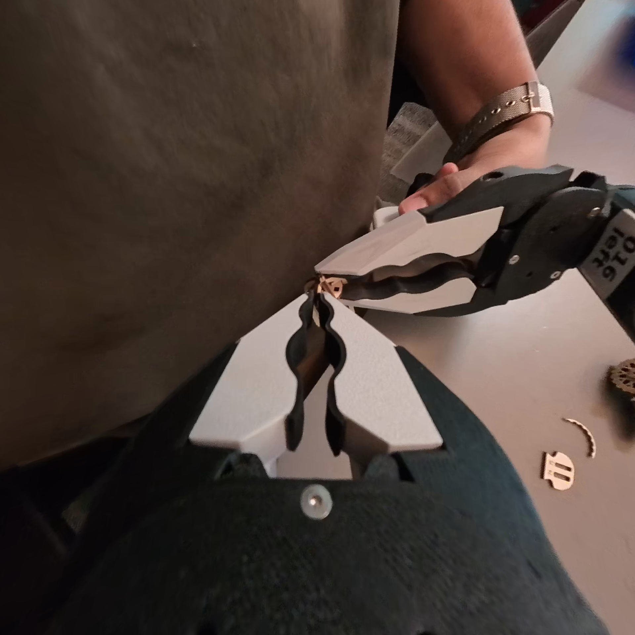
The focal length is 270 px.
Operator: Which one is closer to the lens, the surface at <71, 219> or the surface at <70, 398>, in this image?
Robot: The surface at <71, 219>
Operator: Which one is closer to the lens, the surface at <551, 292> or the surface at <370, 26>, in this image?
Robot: The surface at <370, 26>
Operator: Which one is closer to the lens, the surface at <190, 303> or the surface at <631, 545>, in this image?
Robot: The surface at <190, 303>
